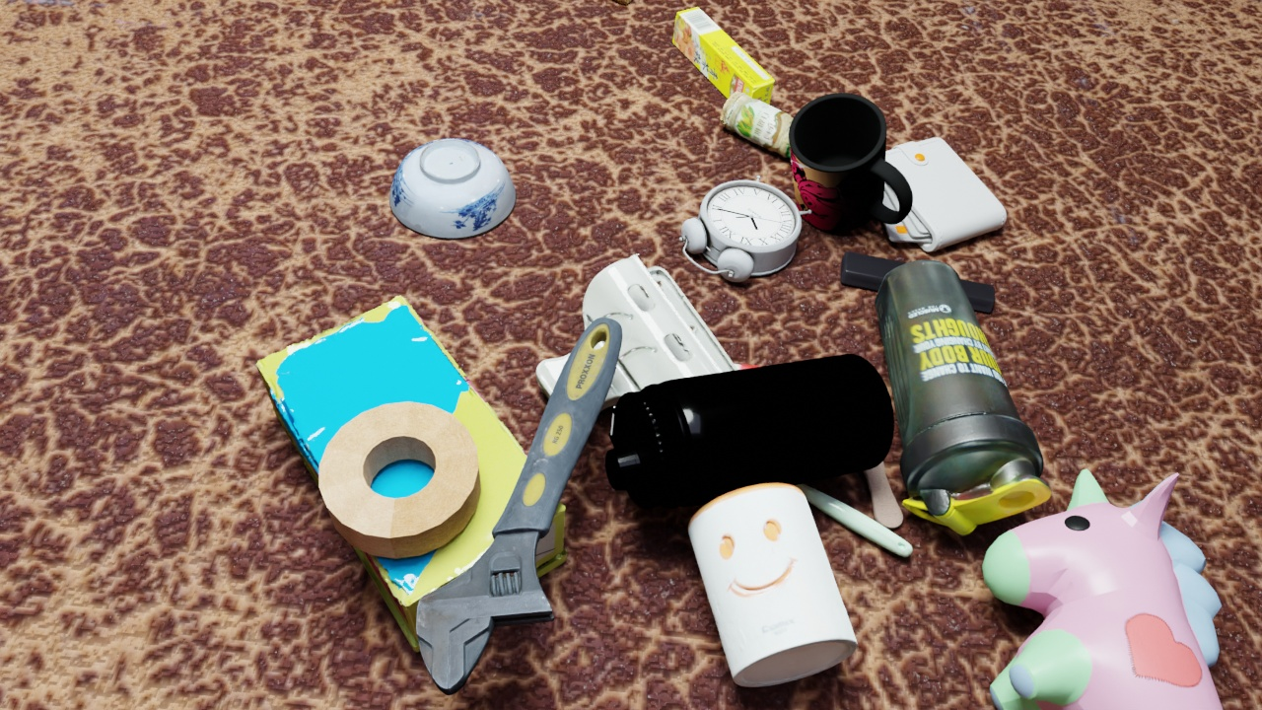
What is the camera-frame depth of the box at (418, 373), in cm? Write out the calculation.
Edge pixels: (384, 303), (544, 575)
True span across the view ≈ 21.6 cm
Span in pixels = √((544 − 384)² + (575 − 303)²) = 316 px
Focal length ≈ 900 px
Depth = focal length × true span / span in pixels = 900 × 21.6 / 316 = 61.5 cm
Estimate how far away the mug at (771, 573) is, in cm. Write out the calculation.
Edge pixels: (739, 488), (802, 678)
True span across the view ≈ 12.9 cm
Span in pixels = √((802 − 739)² + (678 − 488)²) = 200 px
Depth = focal length × true span / span in pixels = 900 × 12.9 / 200 = 58.0 cm
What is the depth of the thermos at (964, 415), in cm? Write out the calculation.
Edge pixels: (889, 271), (990, 522)
True span across the view ≈ 20.7 cm
Span in pixels = √((990 − 889)² + (522 − 271)²) = 271 px
Depth = focal length × true span / span in pixels = 900 × 20.7 / 271 = 68.7 cm
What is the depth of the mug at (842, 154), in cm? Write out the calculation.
Edge pixels: (843, 93), (843, 232)
True span across the view ≈ 12.4 cm
Span in pixels = 232 − 93 = 139 px
Depth = focal length × true span / span in pixels = 900 × 12.4 / 139 = 80.3 cm
